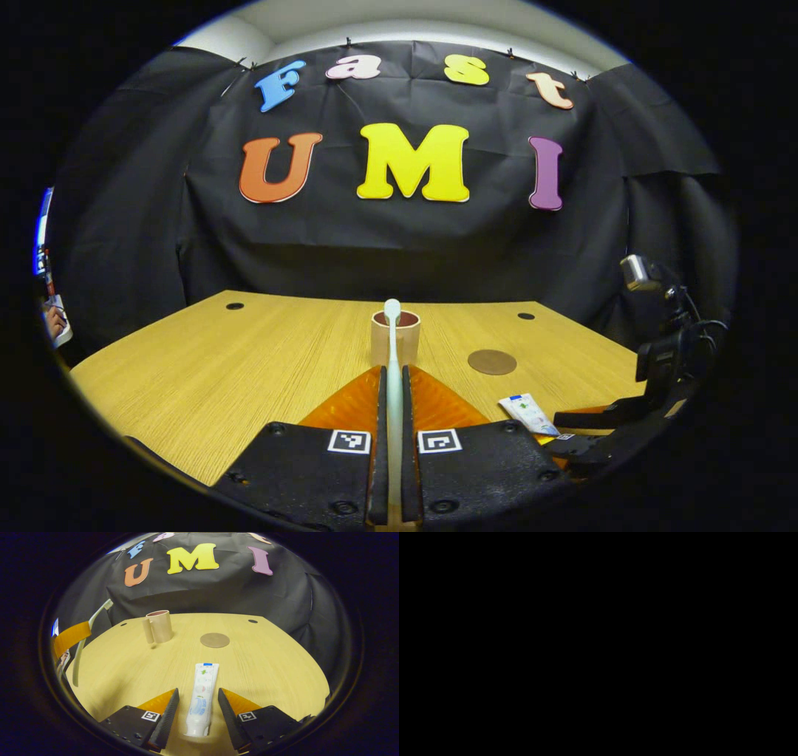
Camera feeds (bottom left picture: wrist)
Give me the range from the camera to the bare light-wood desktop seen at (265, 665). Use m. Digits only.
0.198
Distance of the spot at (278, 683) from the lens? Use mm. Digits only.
149
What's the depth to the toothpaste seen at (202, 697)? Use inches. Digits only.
5.4
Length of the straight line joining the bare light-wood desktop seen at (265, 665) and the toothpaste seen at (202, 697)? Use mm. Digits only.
170
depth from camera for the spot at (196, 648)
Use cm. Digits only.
27.3
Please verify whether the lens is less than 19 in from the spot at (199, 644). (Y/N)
Y.
